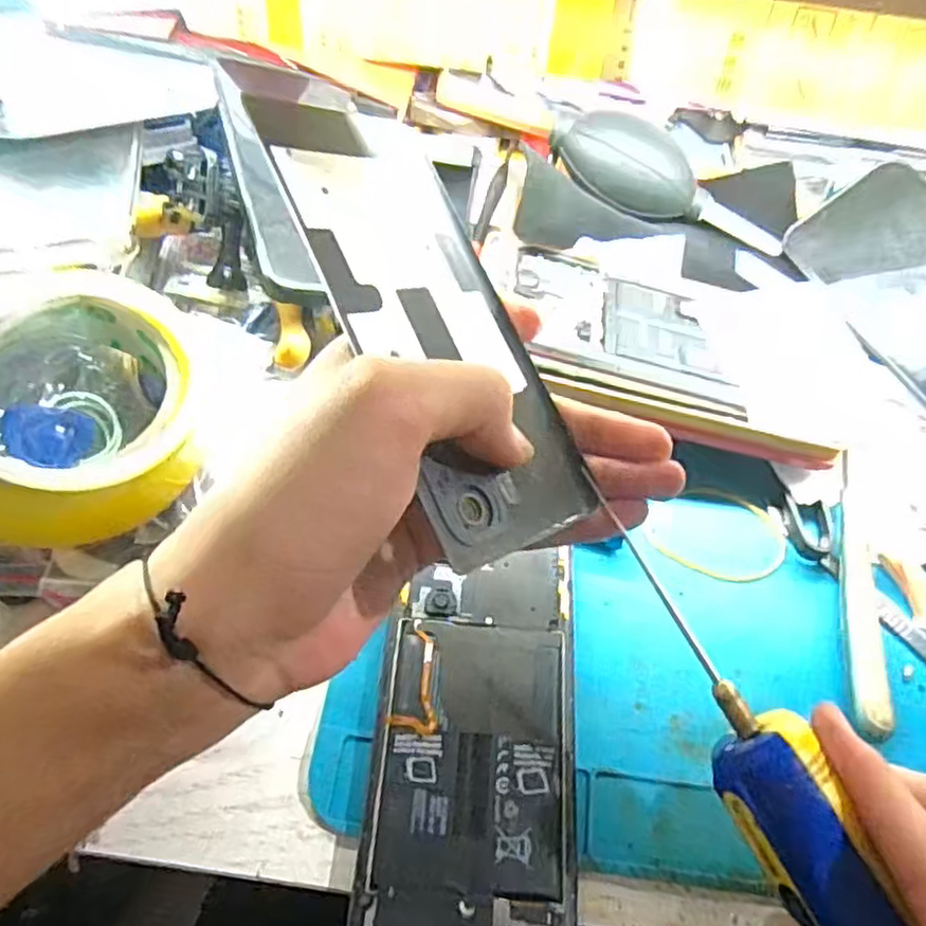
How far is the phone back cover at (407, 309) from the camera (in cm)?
23.3
